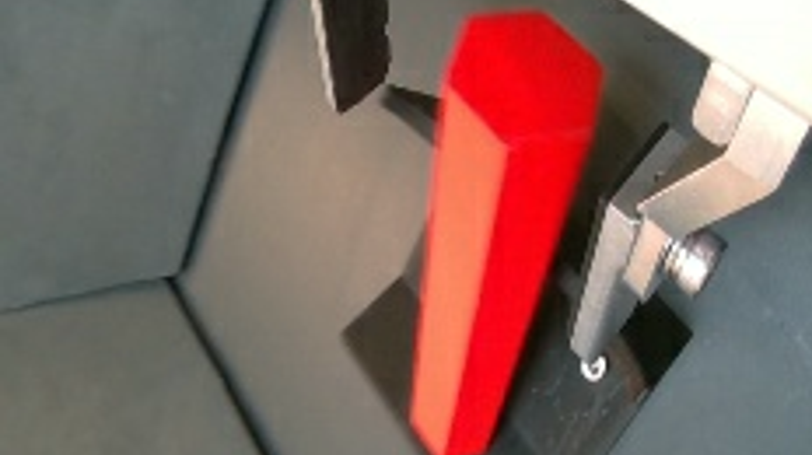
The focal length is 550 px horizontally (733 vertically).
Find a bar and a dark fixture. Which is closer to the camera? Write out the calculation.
Bar: at (495, 232), depth ≈ 14.3 cm
Dark fixture: at (526, 449), depth ≈ 25.4 cm
Compare the depths: 14.3 < 25.4
Closer: bar
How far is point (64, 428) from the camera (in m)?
0.373
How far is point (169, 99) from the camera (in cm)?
34.7
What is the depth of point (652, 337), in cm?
19.4
